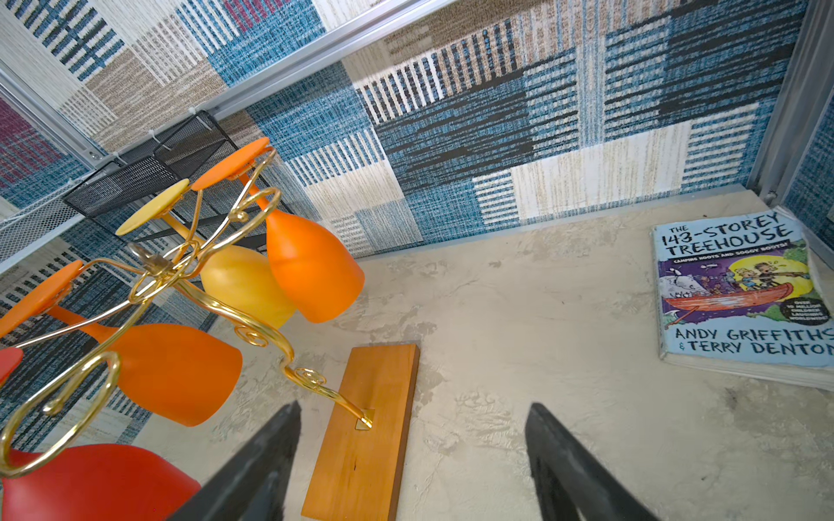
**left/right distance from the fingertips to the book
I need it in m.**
right by 0.348 m

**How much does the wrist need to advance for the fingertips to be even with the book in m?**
0.189 m

